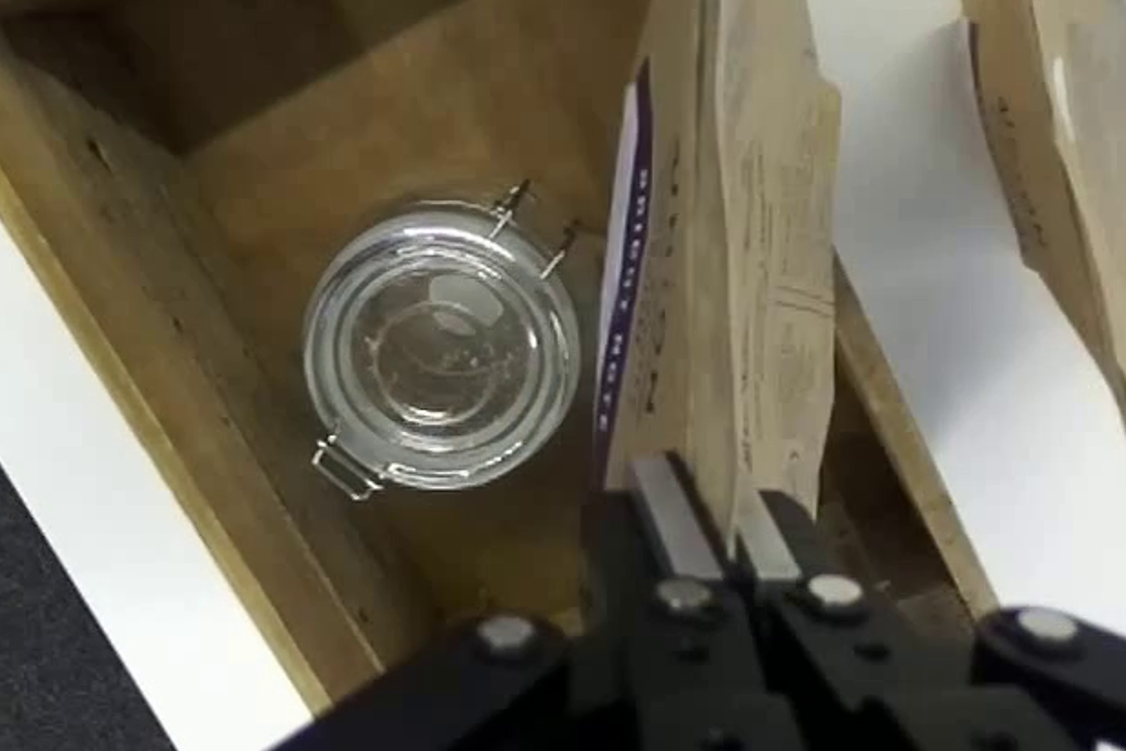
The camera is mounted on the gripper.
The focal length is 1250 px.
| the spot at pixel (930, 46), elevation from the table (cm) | 0.0 |
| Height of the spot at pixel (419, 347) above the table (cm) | 10.3 |
